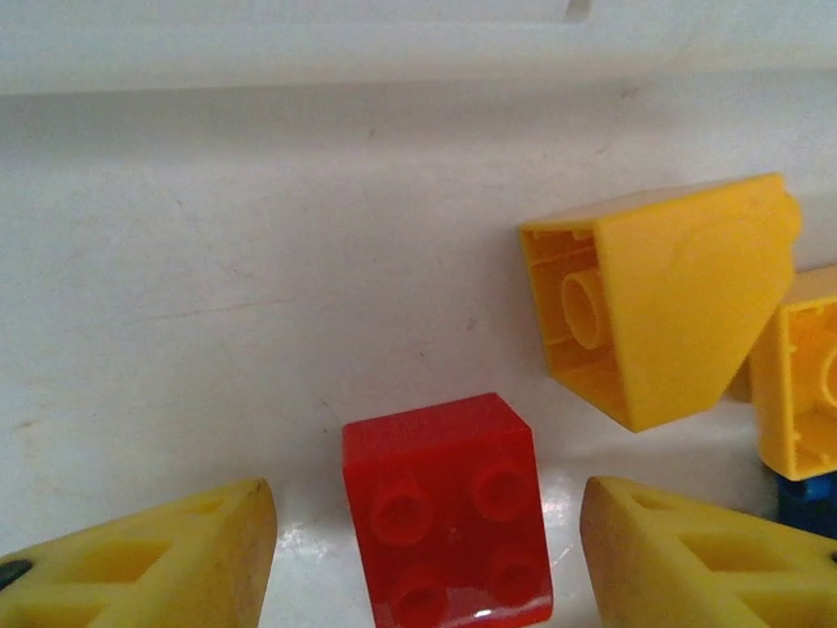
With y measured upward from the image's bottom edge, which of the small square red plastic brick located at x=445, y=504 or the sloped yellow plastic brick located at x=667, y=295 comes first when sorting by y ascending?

the small square red plastic brick

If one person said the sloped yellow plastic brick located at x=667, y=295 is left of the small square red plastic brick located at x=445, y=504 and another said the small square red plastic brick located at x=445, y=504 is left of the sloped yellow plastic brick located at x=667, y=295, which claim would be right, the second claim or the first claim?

the second claim

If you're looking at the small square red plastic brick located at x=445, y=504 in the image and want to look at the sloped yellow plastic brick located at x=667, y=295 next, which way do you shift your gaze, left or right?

right

